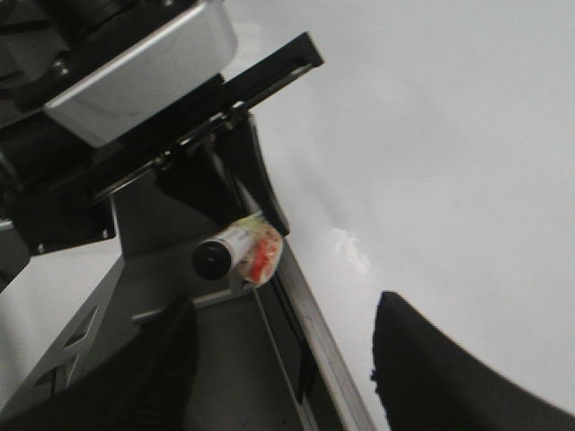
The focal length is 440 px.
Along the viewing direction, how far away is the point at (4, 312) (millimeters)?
471 millimetres.

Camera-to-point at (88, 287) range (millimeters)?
488 millimetres.

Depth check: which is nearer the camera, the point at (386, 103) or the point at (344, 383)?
The point at (344, 383).

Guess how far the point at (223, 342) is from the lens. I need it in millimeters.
1226 millimetres.

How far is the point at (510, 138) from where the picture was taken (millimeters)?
301 millimetres.

